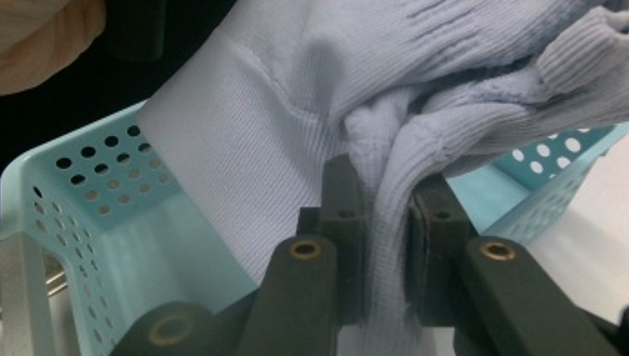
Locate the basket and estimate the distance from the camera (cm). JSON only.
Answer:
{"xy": [84, 209], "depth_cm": 27.6}

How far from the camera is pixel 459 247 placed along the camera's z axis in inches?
2.99

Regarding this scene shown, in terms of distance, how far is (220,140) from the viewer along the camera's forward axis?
0.15m

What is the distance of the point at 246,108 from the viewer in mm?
145

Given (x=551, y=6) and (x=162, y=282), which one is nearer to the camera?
(x=551, y=6)

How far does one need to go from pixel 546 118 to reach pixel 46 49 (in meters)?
0.16

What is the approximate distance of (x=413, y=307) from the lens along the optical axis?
86mm

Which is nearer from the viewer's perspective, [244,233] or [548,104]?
[548,104]

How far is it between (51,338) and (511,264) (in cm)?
18.6

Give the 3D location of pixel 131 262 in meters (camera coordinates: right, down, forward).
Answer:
(-0.123, 0.057, 0.278)

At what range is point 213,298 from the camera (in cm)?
25.2

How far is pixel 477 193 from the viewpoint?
27.3 cm

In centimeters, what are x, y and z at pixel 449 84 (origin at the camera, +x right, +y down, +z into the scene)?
(3.3, -2.3, 9.4)

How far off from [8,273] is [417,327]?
18.6 cm

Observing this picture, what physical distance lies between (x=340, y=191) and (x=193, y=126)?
9.2 centimetres

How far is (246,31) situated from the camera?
0.15 m

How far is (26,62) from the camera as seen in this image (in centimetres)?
14.2

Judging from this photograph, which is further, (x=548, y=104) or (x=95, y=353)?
(x=95, y=353)
